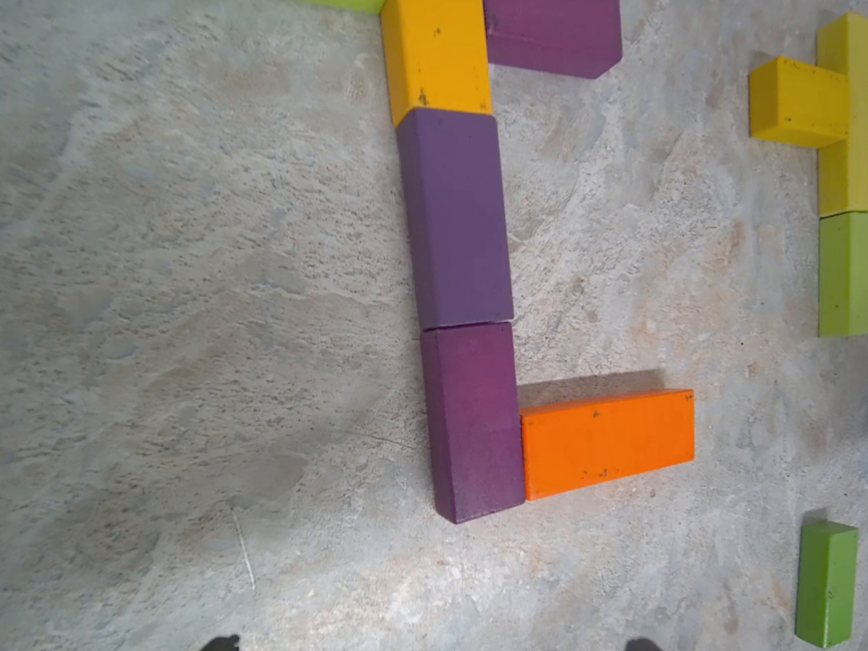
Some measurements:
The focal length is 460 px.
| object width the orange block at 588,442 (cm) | 3 |
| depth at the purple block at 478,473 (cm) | 15 |
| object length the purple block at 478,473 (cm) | 6 |
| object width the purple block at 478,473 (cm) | 3 |
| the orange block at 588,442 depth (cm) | 17 |
